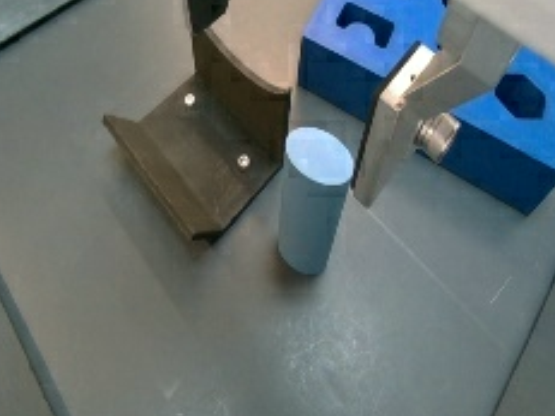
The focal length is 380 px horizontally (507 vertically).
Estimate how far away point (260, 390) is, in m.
0.261
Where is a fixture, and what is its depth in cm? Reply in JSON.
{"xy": [203, 152], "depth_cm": 33.9}
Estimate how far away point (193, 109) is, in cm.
36.0
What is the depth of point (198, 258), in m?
0.302
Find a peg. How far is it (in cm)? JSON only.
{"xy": [315, 198], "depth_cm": 22.7}
